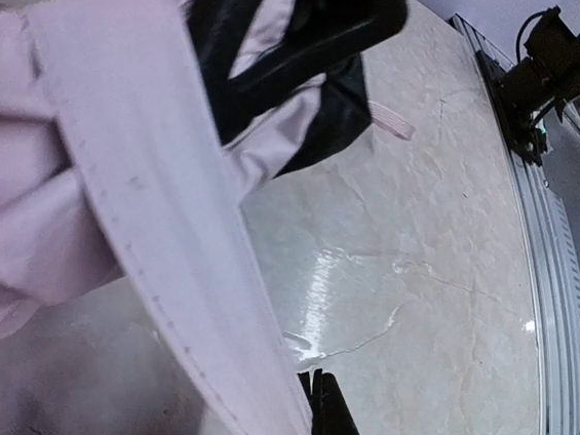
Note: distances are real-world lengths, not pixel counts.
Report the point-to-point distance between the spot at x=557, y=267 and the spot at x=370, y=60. That's roughly 27.1 cm.
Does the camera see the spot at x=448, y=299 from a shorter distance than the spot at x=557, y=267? Yes.
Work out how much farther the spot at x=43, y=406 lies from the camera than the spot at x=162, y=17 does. by 4.5 cm
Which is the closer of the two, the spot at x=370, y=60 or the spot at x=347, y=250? It looks like the spot at x=347, y=250 is nearer.
